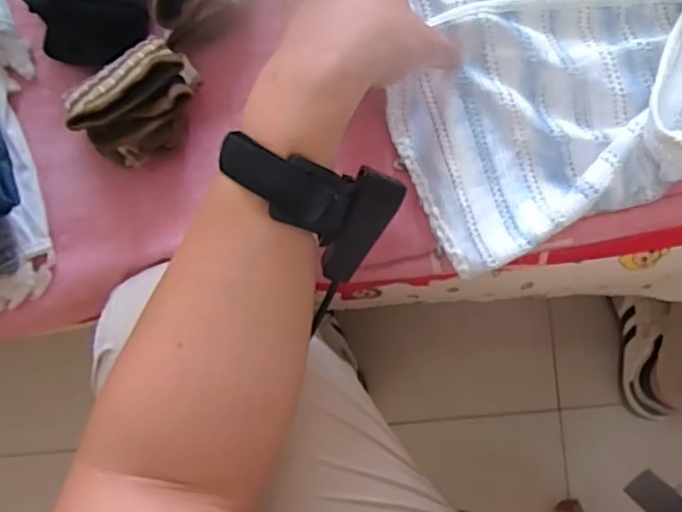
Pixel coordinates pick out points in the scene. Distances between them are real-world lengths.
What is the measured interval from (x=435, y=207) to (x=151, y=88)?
207mm

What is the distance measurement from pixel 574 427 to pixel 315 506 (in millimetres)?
612

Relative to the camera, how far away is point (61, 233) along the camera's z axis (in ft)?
1.594

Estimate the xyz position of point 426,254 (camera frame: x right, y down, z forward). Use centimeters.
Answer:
(6.4, -0.1, 45.3)

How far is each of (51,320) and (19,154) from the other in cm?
12.7

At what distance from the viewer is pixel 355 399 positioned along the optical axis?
0.460 metres

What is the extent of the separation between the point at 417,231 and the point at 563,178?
0.114m

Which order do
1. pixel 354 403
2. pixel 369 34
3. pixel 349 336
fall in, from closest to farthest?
pixel 369 34 < pixel 354 403 < pixel 349 336

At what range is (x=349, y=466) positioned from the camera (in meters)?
0.438

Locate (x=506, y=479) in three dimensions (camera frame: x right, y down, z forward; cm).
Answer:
(24.9, 33.2, 91.4)

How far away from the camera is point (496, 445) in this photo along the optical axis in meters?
0.922

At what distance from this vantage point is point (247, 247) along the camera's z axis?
0.326 m

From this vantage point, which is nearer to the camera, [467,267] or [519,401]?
[467,267]

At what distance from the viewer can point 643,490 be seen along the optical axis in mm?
552

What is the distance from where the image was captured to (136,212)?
474 mm

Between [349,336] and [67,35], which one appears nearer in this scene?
[67,35]

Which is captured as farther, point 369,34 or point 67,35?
point 67,35

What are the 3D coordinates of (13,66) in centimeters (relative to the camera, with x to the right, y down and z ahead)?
(-24.7, -14.5, 49.4)

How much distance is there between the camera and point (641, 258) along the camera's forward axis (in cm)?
45.7

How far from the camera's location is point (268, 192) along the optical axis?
32.5 cm

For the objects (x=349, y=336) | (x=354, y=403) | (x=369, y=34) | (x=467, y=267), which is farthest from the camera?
(x=349, y=336)

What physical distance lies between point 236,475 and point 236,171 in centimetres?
15.8

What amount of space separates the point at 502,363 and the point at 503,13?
0.612 meters
